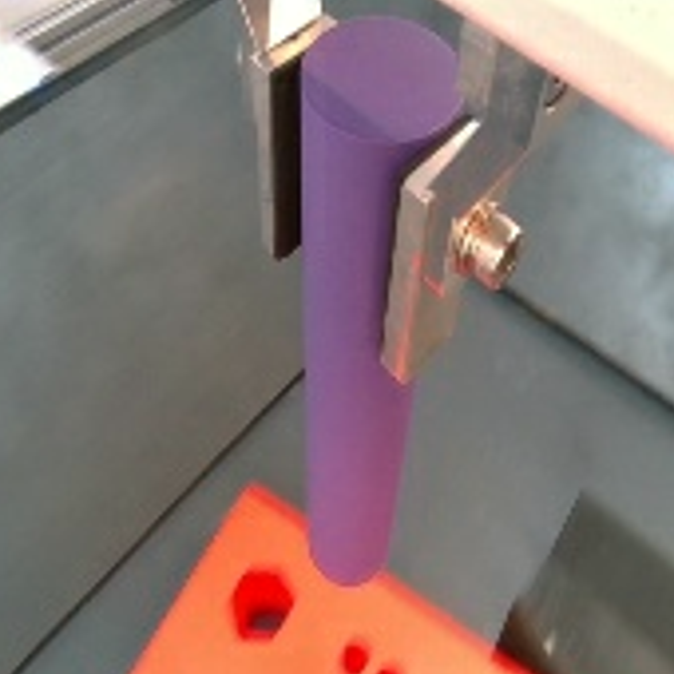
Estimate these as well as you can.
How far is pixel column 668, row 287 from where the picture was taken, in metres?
0.478 metres, roughly.
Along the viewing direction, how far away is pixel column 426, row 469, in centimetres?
The camera is 44.6 centimetres from pixel column 426, row 469.
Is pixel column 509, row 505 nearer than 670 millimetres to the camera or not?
Yes
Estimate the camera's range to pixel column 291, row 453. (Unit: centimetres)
I'd say 45.1 centimetres.
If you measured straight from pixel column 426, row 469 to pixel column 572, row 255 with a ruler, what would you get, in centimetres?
They're about 18.6 centimetres apart.
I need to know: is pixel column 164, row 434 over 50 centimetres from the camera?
No
